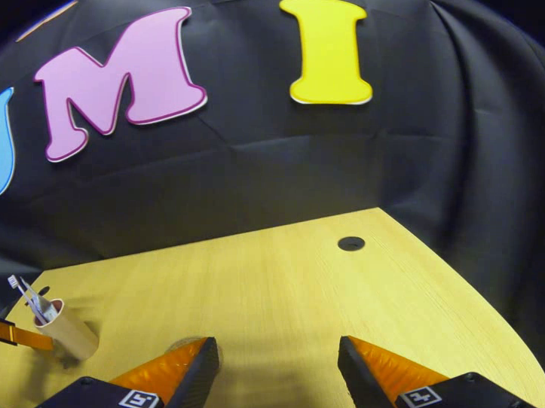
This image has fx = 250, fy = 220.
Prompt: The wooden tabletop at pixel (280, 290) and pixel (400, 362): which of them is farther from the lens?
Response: the wooden tabletop at pixel (280, 290)

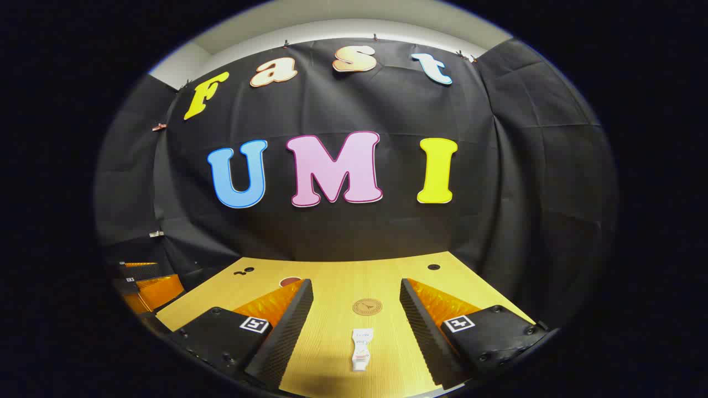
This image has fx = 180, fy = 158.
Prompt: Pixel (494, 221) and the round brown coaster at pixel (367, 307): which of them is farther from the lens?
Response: pixel (494, 221)

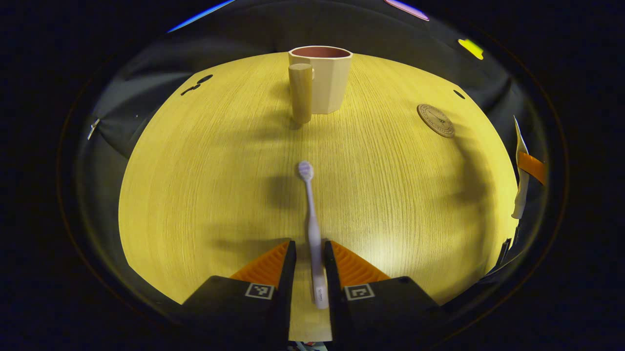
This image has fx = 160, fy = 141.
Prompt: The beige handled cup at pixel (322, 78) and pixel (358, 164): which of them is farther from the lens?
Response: pixel (358, 164)

